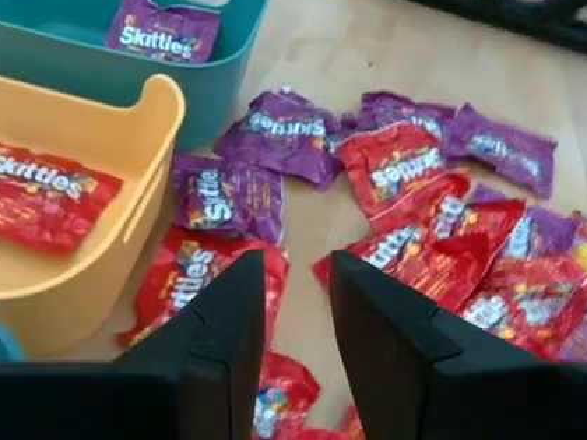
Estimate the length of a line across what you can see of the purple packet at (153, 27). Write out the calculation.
Physical size ≈ 8.2 cm
Edges: (114, 15), (213, 45)
Size in the image = √((213 − 114)² + (45 − 15)²) = 103 px
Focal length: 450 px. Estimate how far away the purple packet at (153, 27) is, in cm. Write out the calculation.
Depth = focal length × physical size / size in the image = 450 × 8.2 / 103 = 35.8 cm
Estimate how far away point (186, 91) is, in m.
0.26
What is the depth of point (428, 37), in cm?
50.8
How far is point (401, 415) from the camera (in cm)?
6.7
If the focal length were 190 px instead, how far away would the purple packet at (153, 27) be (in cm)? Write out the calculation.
Depth = focal length × physical size / size in the image = 190 × 8.2 / 103 = 15.1 cm
